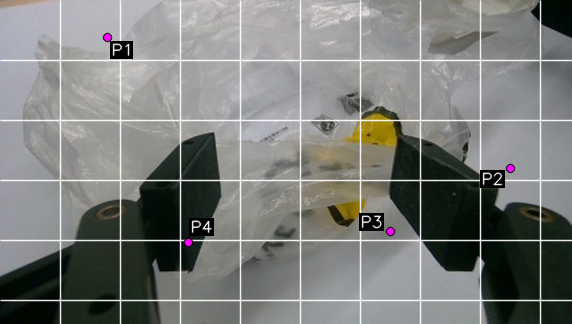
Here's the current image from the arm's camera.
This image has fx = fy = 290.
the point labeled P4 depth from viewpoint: 7.5 cm
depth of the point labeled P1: 30.0 cm
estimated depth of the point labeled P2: 25.2 cm
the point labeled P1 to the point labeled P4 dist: 31.4 cm
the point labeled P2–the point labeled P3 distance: 14.1 cm
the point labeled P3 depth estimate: 19.8 cm
